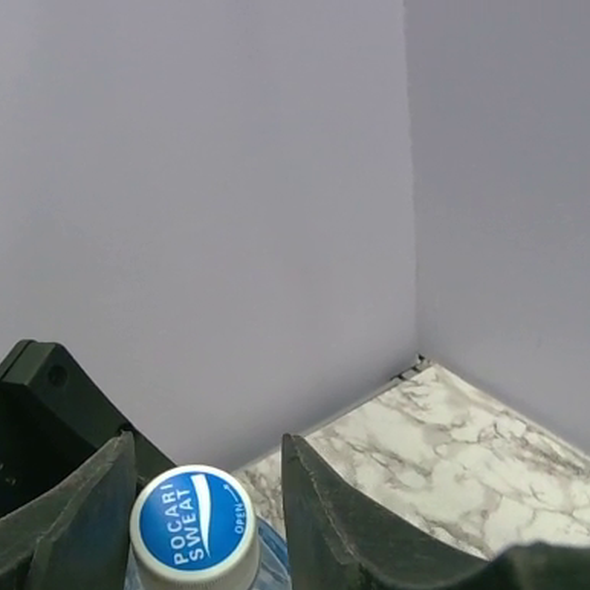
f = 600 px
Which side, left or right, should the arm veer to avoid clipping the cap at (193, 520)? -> right
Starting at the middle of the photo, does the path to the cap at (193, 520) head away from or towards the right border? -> away from
